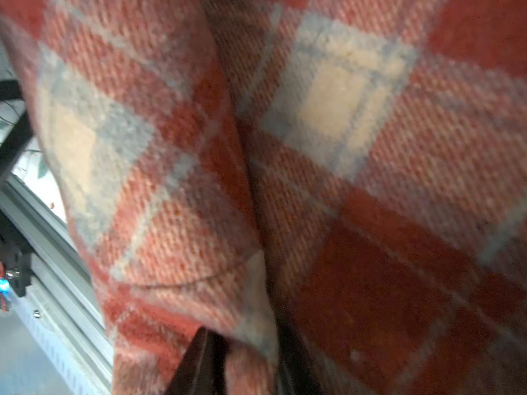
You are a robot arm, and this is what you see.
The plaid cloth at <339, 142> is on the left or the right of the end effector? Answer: right
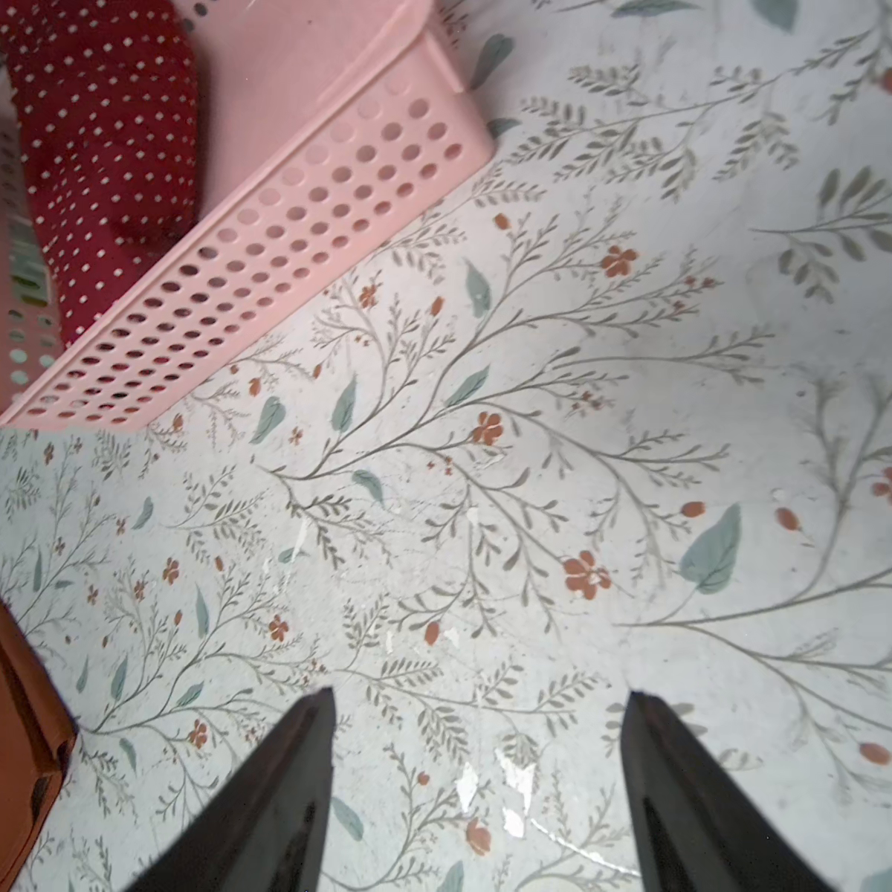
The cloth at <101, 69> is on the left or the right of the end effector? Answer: left
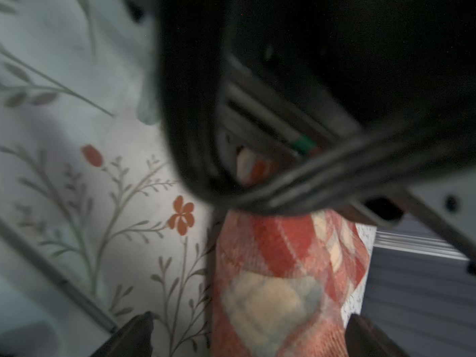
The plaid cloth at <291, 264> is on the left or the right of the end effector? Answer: right
